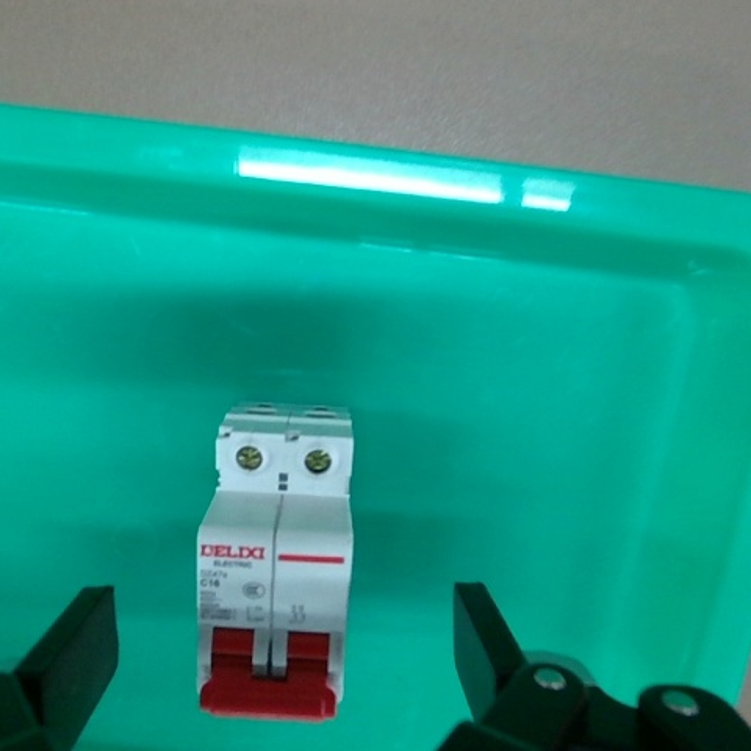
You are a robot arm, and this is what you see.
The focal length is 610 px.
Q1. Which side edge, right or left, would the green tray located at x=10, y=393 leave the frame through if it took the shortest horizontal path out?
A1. Left

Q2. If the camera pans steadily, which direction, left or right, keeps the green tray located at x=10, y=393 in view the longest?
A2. Left

